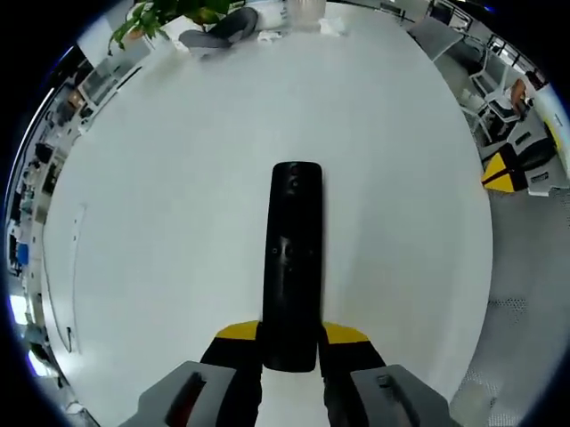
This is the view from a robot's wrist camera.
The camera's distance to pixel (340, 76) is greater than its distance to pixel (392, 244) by 1.9 in.
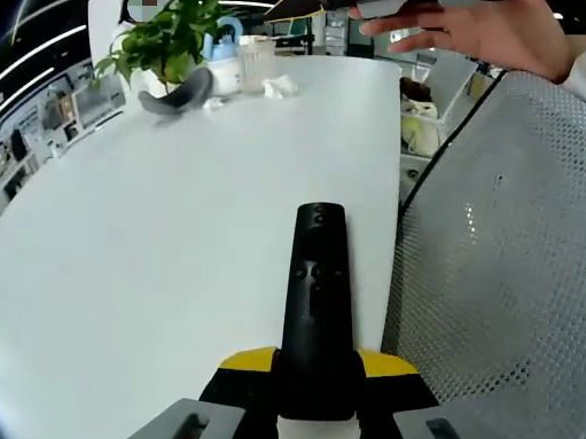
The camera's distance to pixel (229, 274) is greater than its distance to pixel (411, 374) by 3.7 in.
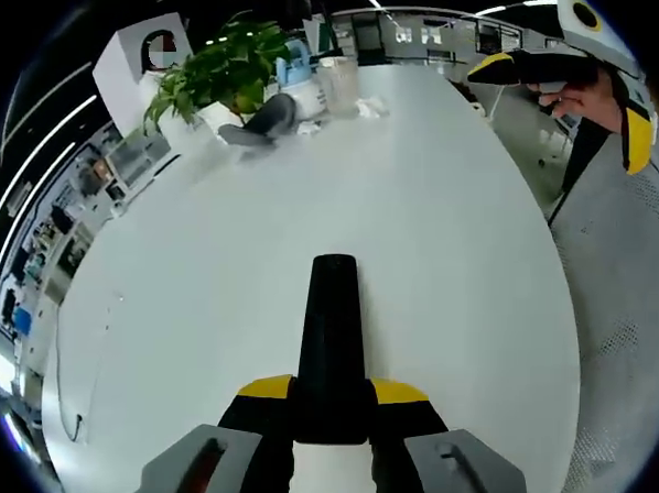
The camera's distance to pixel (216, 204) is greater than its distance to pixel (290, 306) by 5.6 in.
